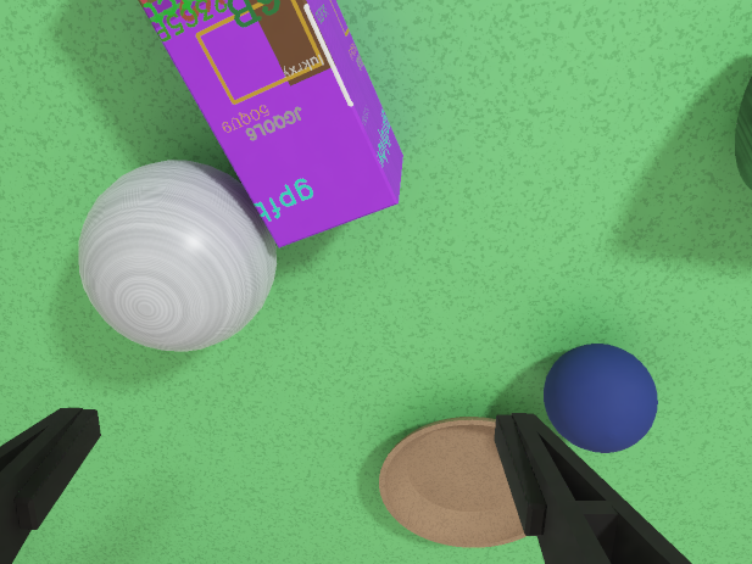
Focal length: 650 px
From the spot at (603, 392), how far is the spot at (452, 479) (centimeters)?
10.5 cm.

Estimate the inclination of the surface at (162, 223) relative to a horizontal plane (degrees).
50 deg.

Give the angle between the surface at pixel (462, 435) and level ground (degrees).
0 deg.

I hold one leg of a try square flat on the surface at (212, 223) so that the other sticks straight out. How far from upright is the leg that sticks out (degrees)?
62 deg.

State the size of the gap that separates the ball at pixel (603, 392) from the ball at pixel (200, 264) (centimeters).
11.6 cm.

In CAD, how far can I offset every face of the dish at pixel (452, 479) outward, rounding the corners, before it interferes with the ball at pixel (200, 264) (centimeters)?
9.6 cm.

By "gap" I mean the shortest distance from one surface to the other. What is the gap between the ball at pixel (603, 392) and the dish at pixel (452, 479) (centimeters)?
1.6 cm.

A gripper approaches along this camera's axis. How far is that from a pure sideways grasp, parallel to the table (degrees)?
58 deg.

